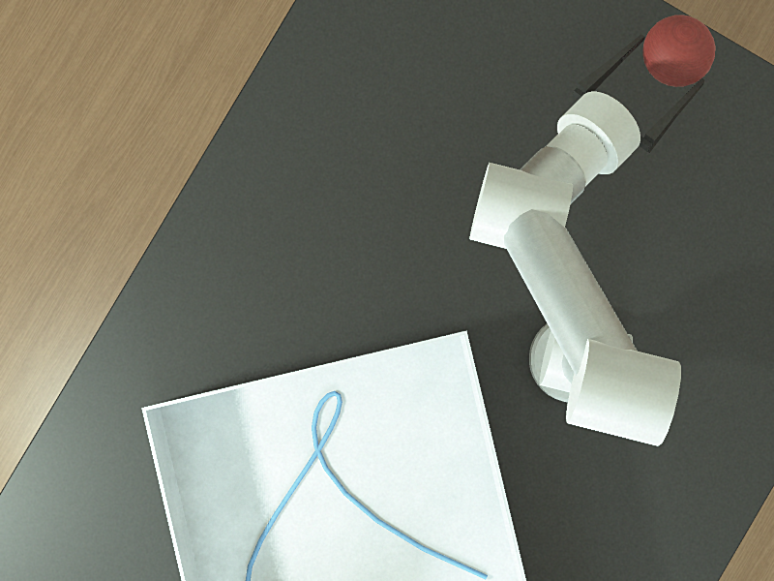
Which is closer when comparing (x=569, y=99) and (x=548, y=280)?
(x=548, y=280)

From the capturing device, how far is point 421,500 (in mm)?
2045

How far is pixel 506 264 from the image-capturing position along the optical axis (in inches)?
81.01

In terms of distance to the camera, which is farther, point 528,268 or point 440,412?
point 440,412

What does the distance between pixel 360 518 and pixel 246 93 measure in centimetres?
56.1

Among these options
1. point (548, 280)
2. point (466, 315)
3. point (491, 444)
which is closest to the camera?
point (548, 280)

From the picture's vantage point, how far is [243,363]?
2053 mm

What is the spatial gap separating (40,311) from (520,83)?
1243mm

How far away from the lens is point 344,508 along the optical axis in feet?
6.71

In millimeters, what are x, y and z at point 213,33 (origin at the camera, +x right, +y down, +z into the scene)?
(-321, -474, 2978)

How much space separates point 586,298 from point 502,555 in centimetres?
55.8

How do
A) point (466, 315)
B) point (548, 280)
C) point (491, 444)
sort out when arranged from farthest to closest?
point (466, 315) → point (491, 444) → point (548, 280)

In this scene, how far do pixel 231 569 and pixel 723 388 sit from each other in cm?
66.5

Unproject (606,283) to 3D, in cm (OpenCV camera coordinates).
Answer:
(27.9, -0.9, 205.7)

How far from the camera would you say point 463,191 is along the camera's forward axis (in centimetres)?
206.1

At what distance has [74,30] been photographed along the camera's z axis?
9.771 ft

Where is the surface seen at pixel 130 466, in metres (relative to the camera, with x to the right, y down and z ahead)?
(-0.326, 0.223, 2.049)

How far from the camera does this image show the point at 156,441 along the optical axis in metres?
1.96

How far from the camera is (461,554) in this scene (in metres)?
2.04

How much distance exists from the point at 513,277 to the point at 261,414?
36.5 cm

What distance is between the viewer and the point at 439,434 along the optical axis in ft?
6.72

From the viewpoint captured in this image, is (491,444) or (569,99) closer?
(491,444)

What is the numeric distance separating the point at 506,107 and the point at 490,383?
1.162ft
